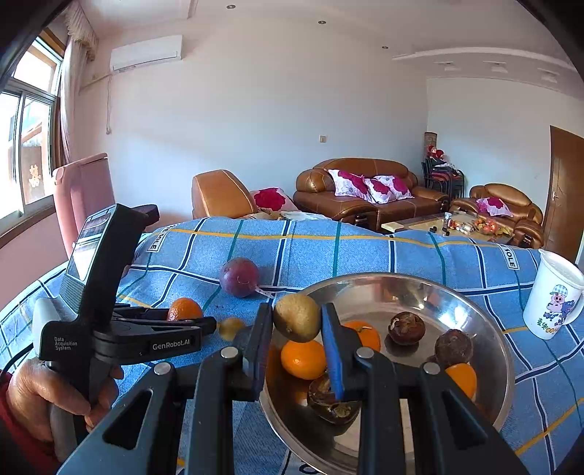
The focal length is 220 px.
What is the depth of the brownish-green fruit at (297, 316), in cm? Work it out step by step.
True size ≈ 2.6 cm
Edge pixels: (297, 293), (297, 342)
Size in the image = 342 − 293 = 49 px
Depth = focal length × true size / size in the image = 220 × 2.6 / 49 = 11.7 cm
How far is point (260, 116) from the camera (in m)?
2.170
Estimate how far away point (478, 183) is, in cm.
275.8
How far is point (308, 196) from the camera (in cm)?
239.0
